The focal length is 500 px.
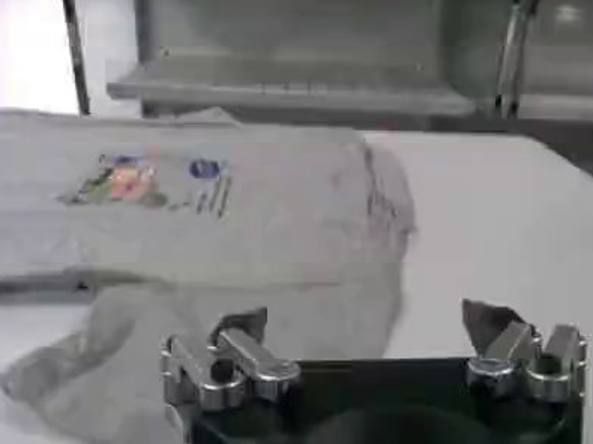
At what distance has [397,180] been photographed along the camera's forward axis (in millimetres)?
534

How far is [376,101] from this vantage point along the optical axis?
1.210 meters

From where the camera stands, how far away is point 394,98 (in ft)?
3.975

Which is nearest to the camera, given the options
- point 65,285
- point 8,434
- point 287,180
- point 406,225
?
point 8,434

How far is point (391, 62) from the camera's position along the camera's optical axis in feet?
5.085

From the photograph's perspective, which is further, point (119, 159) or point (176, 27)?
point (176, 27)

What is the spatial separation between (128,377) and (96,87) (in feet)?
3.569

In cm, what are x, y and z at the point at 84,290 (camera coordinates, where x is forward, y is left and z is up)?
(34.6, 13.7, -4.5)

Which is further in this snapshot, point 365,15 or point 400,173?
point 365,15

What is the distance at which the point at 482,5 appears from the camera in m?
1.315

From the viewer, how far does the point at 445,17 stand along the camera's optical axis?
1.465 meters

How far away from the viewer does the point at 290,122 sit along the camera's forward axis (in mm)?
1611

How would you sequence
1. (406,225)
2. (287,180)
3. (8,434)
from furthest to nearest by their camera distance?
(287,180)
(406,225)
(8,434)

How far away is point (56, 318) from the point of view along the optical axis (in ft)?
1.038

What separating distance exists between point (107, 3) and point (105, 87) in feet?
2.094

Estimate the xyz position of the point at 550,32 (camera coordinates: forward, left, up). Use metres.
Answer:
(1.483, -0.809, 0.607)

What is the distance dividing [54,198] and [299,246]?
23.3cm

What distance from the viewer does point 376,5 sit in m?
1.477

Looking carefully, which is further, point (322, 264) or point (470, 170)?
point (470, 170)

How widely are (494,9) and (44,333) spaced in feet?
4.299

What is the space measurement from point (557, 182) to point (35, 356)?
1.747 ft

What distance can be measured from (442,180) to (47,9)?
169.1 centimetres

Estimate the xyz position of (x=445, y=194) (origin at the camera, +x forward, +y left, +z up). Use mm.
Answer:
(508, -157, 29)
